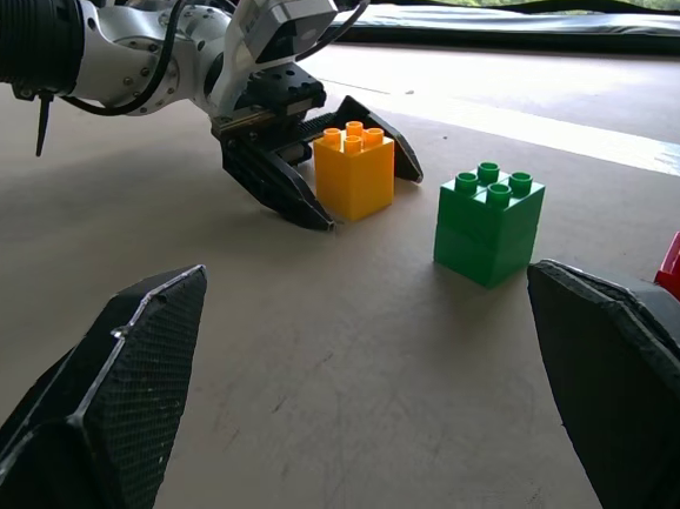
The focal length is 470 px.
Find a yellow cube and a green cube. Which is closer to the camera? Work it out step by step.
Yellow cube: pixel (354, 156), depth ≈ 24.3 cm
Green cube: pixel (491, 208), depth ≈ 18.9 cm
Depths: 18.9 < 24.3
Closer: green cube
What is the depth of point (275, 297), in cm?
20.7
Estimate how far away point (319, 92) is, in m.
0.283
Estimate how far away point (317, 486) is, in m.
0.135
